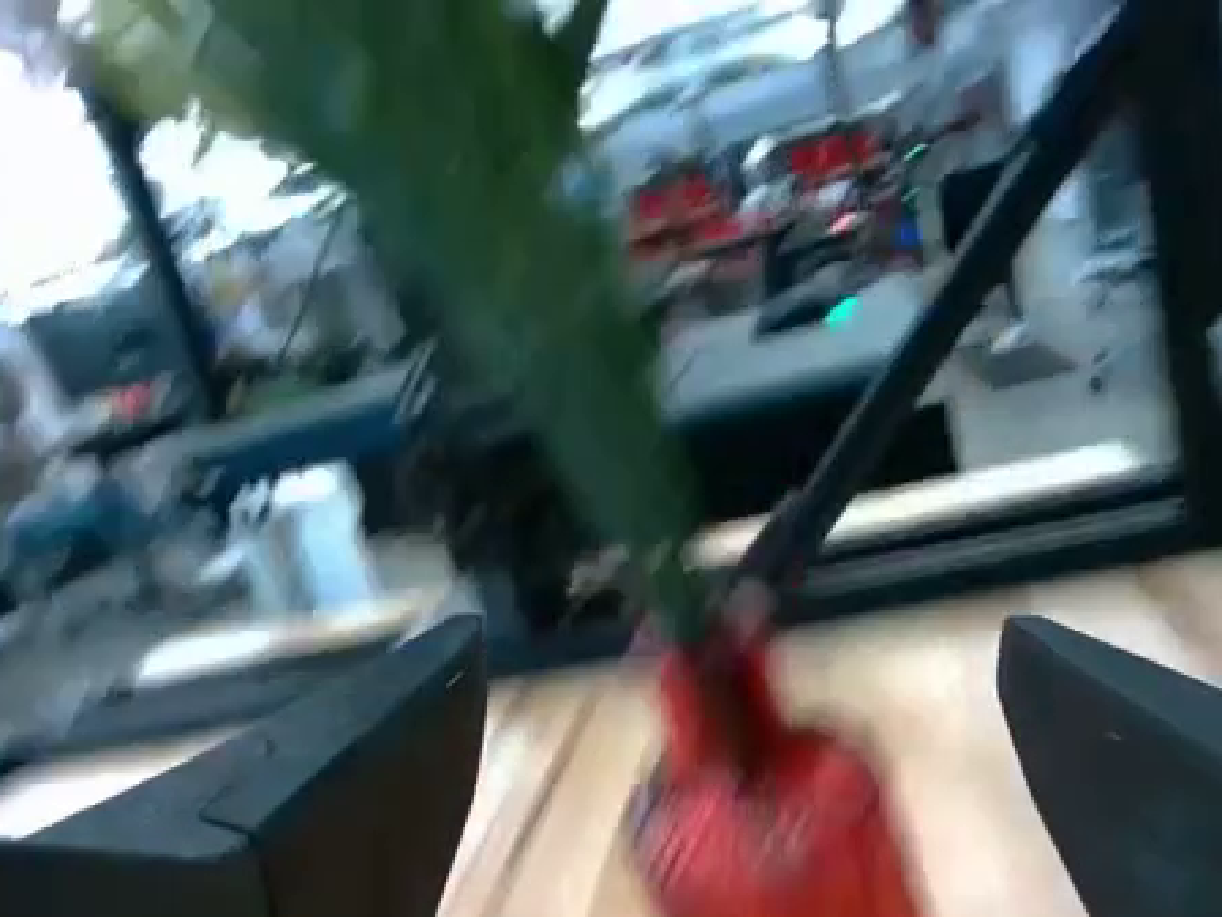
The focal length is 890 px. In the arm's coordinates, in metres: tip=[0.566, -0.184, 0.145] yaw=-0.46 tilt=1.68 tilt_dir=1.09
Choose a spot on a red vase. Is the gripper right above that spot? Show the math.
Red vase: at (741, 790)
Going straight down, the gripper lands: below the picture
Error right in the picture: about -0.007 m
Error up in the picture: about 0.034 m
Picture right, in the arm's axes = (cos(yaw), sin(yaw)) = (cos(-0.46), sin(-0.46)) = (0.896, -0.444)
Picture up, in the arm's axes = (-sin(yaw), cos(yaw)) = (0.444, 0.896)
Move = error right * picture right + error up * picture up = -0.007 * (0.896, -0.444) + 0.034 * (0.444, 0.896) = (0.009, 0.034) m
New position = tip + move = (0.566, -0.184) + (0.009, 0.034) = (0.575, -0.150) m
Distance to move = sqrt(0.009^2 + 0.034^2) = 0.035 m
Lined up (within 0.02 m)? 0.035 >= 0.02, so no
